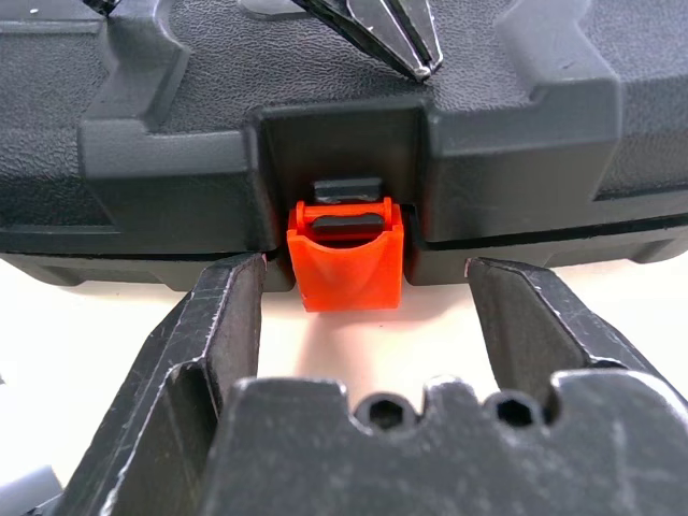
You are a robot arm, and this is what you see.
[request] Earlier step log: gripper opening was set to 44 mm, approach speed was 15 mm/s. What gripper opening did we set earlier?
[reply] 44 mm
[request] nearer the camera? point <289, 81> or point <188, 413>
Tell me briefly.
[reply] Point <188, 413>, by the look of it.
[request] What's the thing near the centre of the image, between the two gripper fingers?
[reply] an orange plastic latch
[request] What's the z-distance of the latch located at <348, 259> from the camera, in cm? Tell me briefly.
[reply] Maybe 10.2 centimeters.
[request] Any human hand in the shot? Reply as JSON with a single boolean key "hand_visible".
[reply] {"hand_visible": false}
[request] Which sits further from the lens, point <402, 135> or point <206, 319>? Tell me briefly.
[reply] Point <402, 135> sits farther back.
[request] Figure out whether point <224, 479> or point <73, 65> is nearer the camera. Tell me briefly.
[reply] point <224, 479>
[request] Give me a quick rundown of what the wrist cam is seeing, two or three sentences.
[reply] A black textured plastic case sits on a pale surface, with an orange latch at the middle of its front edge. Two dark gripper fingers reach in from the bottom, one on each side of the latch. A pointed black and silver tool tip is visible on top of the case.
